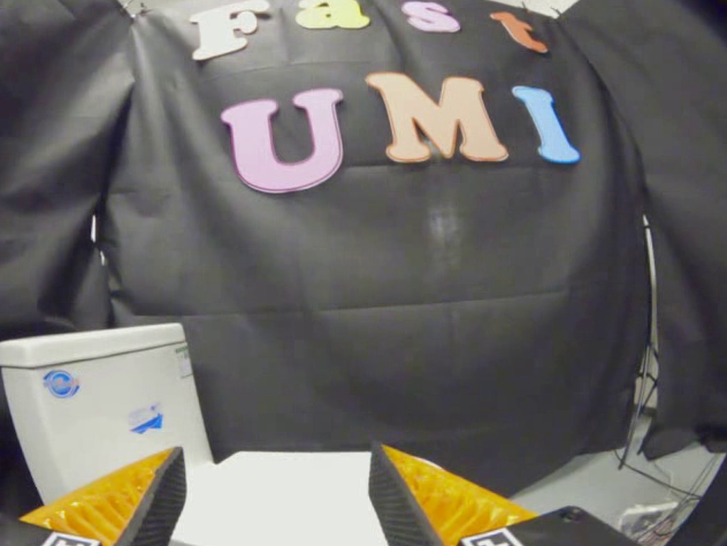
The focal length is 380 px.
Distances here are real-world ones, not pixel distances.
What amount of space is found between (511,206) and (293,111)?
0.637 metres

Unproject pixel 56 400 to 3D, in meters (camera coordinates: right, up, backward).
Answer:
(-0.388, -0.183, -0.340)

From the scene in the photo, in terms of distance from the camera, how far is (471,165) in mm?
945

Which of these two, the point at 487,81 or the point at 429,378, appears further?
the point at 487,81

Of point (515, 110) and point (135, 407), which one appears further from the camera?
point (515, 110)

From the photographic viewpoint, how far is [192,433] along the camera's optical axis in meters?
0.592

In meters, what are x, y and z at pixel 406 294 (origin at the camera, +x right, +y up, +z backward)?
(0.102, -0.055, -0.882)

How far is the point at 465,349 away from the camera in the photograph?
87.2cm

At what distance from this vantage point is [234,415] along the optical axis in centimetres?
81.7

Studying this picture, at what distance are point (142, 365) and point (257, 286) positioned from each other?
0.389 metres

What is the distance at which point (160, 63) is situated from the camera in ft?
3.059

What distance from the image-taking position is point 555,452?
880mm

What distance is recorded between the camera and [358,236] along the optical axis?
897 millimetres

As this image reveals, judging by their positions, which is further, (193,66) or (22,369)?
(193,66)

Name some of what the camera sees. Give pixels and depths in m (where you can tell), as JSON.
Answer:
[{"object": "black cloth wall", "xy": [368, 294], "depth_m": 0.875}, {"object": "toilet lid", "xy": [288, 513]}]

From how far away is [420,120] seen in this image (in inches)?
36.75

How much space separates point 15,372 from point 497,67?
146.2 cm

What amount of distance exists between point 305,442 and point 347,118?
0.950m
